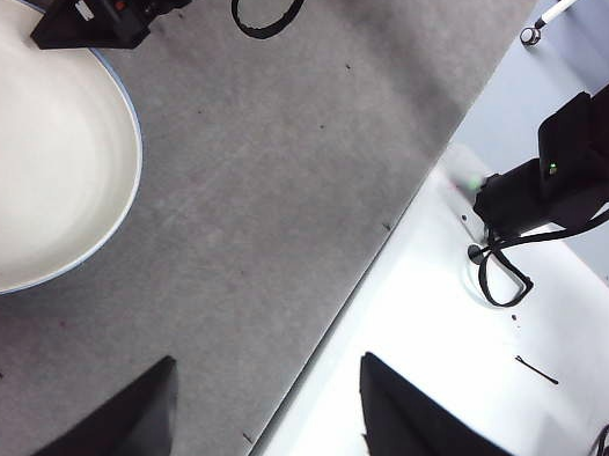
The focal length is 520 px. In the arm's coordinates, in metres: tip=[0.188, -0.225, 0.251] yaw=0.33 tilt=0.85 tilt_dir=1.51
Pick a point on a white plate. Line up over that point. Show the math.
White plate: pixel (19, 135)
Where the gripper would land: (120, 433)
Error right in the image ≈ -0.085 m
Error up in the image ≈ 0.176 m
Image right, in the arm's axes = (cos(yaw), sin(yaw)) = (cos(0.33), sin(0.33)) = (0.946, 0.324)
Image up, in the arm's axes = (-sin(yaw), cos(yaw)) = (-0.324, 0.946)
Move = error right * image right + error up * image up = -0.085 * (0.946, 0.324) + 0.176 * (-0.324, 0.946) = (-0.137, 0.139) m
Goal = tip + move = (0.188, -0.225) + (-0.137, 0.139) = (0.051, -0.086) m
Distance to move = sqrt((-0.137)^2 + 0.139^2) = 0.195 m
Lined up already (within 0.02 m)? 0.195 >= 0.02, so no
